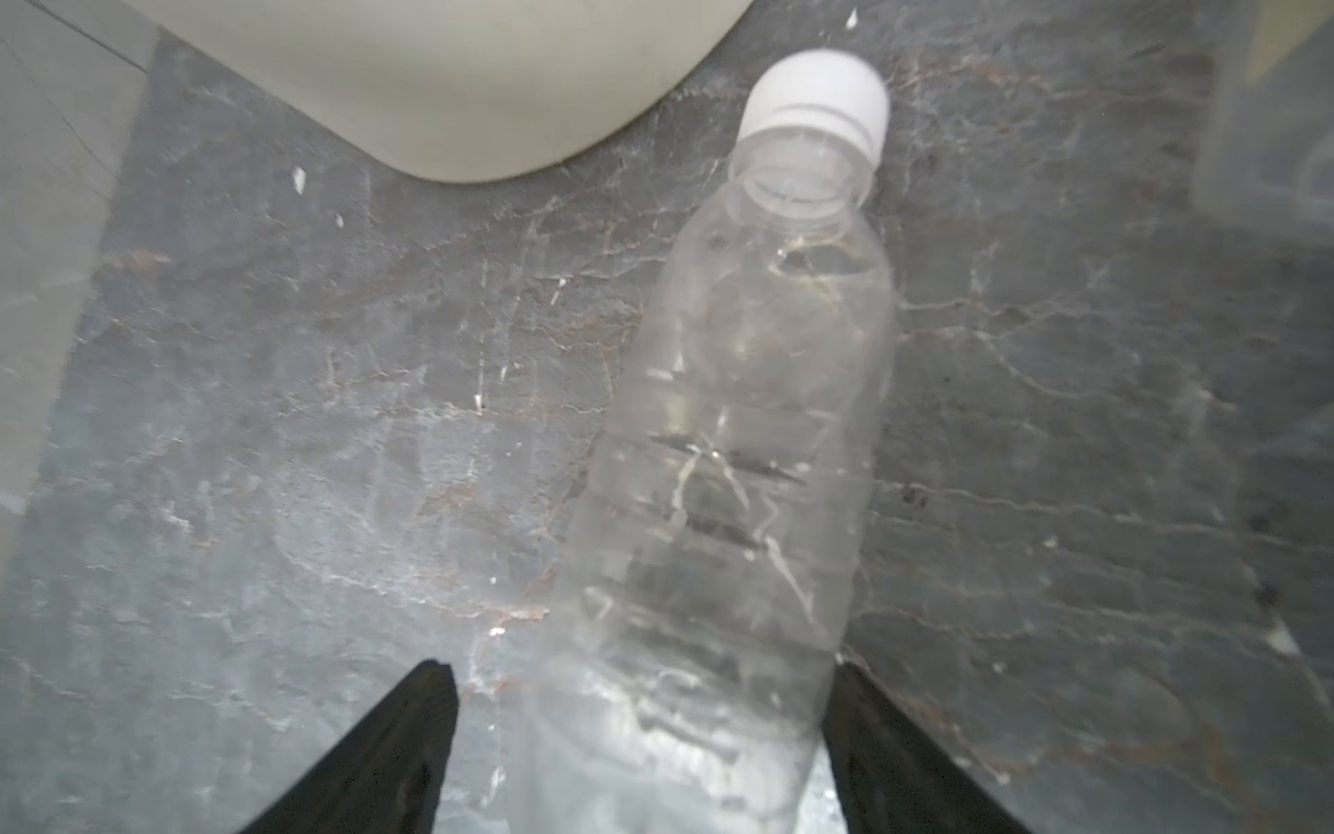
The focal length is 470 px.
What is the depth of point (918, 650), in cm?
10.7
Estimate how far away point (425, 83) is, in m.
0.116
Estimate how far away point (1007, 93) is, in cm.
11.0
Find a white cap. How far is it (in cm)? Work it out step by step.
Position in the image: (822, 88)
Edge pixels: (753, 88), (888, 113)
Size in the image = √((888 - 753)² + (113 - 88)²) = 137 px
Real size ≈ 2.9 cm
Depth = focal length · real size / size in the image = 470 · 2.9 / 137 = 9.9 cm
